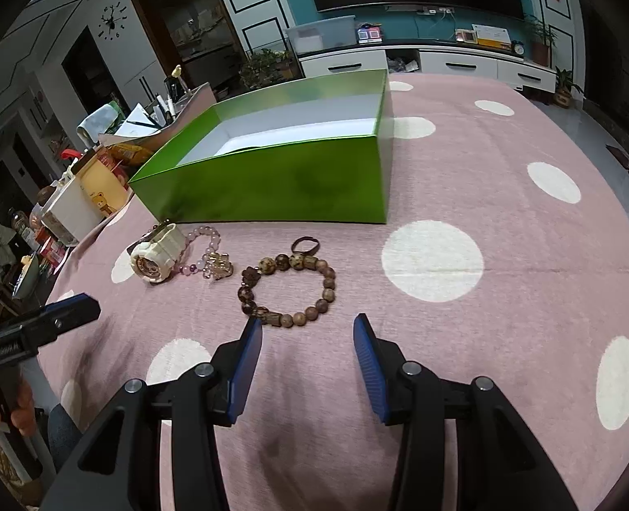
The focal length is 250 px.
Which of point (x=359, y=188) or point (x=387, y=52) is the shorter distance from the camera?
Point (x=359, y=188).

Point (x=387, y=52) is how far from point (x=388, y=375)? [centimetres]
Around 193.5 cm.

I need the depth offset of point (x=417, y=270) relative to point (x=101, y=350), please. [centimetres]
Around -2.4 cm.

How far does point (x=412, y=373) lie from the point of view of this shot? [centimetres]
Around 7.3 cm.

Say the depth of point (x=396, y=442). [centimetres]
Around 9.7 cm.

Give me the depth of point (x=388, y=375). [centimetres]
Around 7.6 cm.

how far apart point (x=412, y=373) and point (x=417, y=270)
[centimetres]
Around 9.4 cm.

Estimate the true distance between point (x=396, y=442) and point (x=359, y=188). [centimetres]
Around 15.4 cm.

